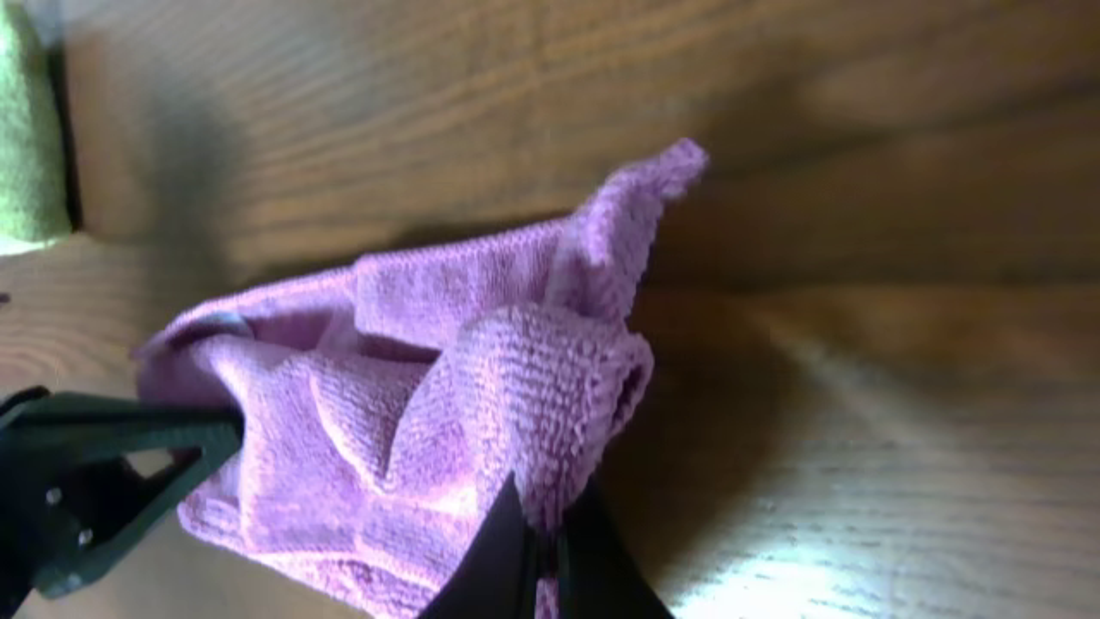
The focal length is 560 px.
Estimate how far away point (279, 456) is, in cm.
21.1
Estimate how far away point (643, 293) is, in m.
0.138
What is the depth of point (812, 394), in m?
0.118
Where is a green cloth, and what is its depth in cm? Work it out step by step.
Position in the image: (36, 224)
Endpoints: (36, 36), (36, 248)
Apparent size = 248 - 36 = 212 px
True size ~ 13.6 cm
Distance = focal length * true size / apparent size = 560 * 13.6 / 212 = 35.9 cm
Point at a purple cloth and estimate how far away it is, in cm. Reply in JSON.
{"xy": [409, 370], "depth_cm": 18.0}
